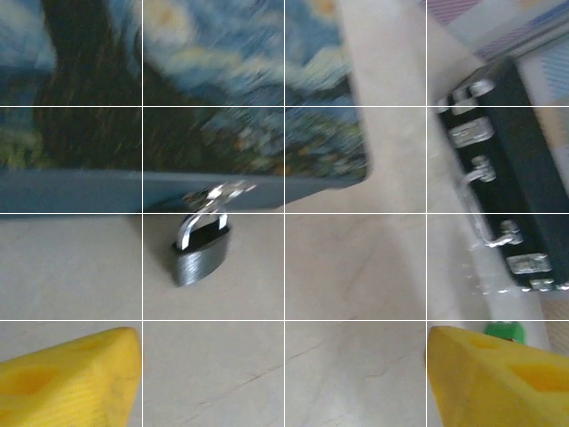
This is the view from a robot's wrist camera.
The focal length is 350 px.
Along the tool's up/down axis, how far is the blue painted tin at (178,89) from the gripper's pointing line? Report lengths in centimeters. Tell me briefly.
It's 5.8 cm up.
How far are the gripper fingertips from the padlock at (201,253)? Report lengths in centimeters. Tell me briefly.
Looks like 8.4 cm.
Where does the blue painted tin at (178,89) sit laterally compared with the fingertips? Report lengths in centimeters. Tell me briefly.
Around 3.6 cm to the left.
